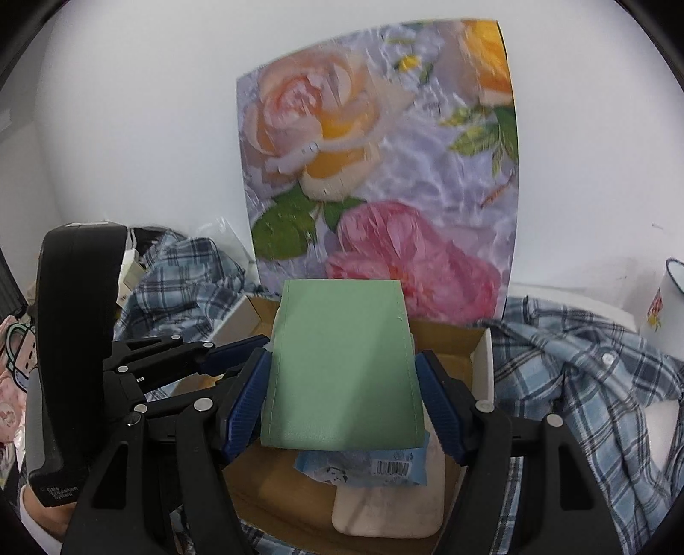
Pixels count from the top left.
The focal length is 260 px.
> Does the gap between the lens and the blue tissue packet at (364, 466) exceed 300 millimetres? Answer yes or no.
no
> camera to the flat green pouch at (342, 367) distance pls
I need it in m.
0.115 metres
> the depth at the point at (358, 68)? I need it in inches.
7.0 inches
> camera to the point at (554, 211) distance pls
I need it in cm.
20.3 centimetres
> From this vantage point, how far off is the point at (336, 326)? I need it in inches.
5.2 inches
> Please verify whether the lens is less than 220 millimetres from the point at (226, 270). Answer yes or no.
no
